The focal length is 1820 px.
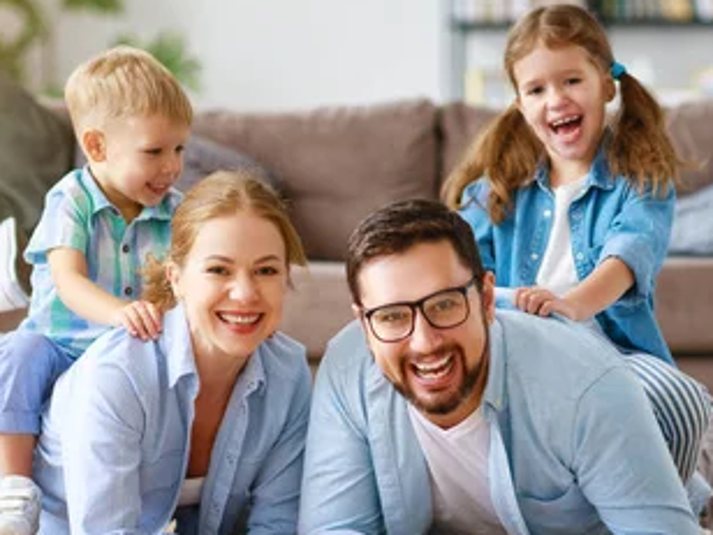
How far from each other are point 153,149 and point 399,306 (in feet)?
2.01

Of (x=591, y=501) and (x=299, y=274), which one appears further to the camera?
(x=299, y=274)

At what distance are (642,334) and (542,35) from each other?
459mm

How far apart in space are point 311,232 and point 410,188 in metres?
0.29

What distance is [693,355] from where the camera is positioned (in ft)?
12.6

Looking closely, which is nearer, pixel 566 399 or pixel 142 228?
pixel 566 399

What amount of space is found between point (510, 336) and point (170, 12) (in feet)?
18.5

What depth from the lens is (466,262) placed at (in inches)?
82.6

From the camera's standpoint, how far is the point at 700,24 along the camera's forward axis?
738cm

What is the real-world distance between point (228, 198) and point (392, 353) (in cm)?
31

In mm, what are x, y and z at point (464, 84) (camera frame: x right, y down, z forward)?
(441, -750, 7483)

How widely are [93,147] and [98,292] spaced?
24 centimetres

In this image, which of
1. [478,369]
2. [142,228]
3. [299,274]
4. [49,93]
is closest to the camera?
[478,369]

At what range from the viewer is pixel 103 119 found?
8.39 ft

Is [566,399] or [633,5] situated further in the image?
[633,5]

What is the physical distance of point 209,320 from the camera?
223cm

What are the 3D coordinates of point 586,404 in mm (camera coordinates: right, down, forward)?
(272, 161, 2152)

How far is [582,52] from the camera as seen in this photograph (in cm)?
260

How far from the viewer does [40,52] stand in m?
7.63

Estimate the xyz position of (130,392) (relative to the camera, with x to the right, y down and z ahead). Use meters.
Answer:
(-0.28, 0.15, 2.23)

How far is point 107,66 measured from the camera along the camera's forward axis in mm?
2591

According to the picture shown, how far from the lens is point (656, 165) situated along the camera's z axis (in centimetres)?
264

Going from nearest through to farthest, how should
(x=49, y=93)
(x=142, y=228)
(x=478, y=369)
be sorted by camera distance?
(x=478, y=369) < (x=142, y=228) < (x=49, y=93)
